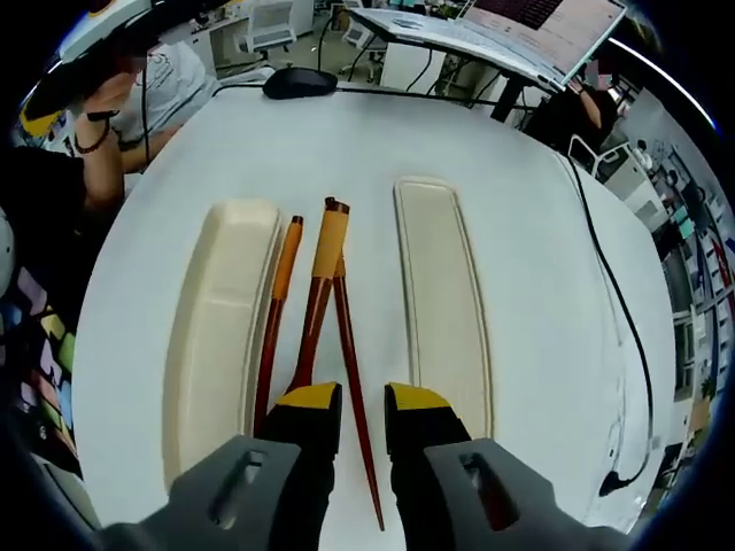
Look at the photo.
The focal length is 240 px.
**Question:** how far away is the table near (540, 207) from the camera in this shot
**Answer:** 21.2 cm

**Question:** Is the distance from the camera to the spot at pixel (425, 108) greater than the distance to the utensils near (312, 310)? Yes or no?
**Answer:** Yes

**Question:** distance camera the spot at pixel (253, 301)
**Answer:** 13.8 cm

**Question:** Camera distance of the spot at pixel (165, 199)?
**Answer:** 16.0 cm

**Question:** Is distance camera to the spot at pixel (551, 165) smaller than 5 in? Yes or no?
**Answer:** No

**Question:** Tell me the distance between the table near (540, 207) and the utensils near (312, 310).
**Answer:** 25.9 cm

